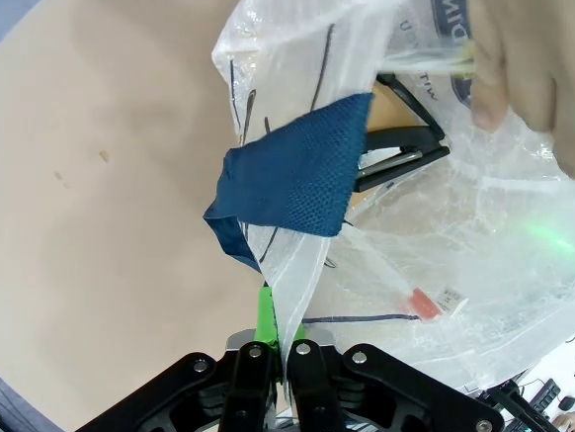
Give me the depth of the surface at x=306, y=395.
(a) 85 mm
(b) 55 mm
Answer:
(a)
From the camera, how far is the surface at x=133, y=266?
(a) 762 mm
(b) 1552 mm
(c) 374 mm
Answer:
(c)
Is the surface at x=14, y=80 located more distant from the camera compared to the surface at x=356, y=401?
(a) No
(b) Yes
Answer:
(b)
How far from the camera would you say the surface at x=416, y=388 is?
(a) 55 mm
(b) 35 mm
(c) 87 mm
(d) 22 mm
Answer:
(c)
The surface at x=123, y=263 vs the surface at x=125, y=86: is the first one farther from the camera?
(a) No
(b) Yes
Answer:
(b)
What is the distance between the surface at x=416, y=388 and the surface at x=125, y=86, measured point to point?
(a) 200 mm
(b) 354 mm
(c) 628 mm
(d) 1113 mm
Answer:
(b)
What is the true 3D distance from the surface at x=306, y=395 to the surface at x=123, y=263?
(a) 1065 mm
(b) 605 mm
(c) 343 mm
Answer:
(c)
